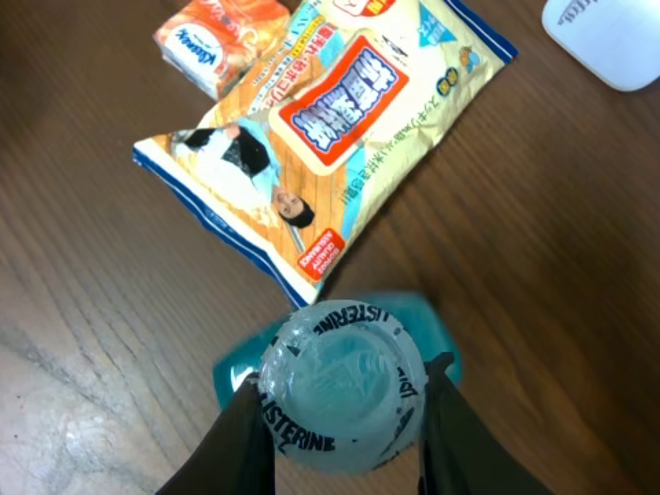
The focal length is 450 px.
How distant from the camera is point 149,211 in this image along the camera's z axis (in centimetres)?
27.8

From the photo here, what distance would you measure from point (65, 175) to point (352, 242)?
186mm

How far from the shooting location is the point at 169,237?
27.5 cm

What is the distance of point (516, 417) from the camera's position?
26.7cm

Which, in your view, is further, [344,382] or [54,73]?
[54,73]

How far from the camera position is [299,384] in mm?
84

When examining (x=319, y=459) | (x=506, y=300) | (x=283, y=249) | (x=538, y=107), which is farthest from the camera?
(x=538, y=107)

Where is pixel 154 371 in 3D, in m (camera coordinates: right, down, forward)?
(-0.102, 0.072, 0.260)

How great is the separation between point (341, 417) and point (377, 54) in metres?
0.237

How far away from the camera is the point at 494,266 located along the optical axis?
0.284 meters

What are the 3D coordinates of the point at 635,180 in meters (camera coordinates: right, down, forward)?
(0.209, -0.046, 0.301)

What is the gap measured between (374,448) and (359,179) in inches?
7.69

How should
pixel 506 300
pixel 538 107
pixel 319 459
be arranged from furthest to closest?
pixel 538 107 > pixel 506 300 > pixel 319 459

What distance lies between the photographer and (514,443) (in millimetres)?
264

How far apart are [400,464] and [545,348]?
0.113 meters

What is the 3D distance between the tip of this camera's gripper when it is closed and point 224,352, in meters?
0.182

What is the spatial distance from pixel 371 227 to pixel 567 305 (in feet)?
0.438

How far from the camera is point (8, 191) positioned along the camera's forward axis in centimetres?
27.5

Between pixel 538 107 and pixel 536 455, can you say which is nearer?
pixel 536 455

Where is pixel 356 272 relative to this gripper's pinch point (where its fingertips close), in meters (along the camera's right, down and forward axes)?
(0.017, -0.019, 0.182)

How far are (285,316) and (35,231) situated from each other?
0.162 meters

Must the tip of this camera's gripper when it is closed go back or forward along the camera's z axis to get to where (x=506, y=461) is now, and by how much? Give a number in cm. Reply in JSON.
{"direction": "back", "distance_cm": 3.7}

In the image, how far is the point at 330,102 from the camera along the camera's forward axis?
0.260 m

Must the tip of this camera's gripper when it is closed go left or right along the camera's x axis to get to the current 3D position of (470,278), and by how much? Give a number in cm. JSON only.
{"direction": "right", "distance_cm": 8.9}

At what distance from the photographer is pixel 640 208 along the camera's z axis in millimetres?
297

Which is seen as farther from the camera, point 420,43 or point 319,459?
point 420,43

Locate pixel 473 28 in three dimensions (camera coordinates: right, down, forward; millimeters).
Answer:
(96, -147, 295)
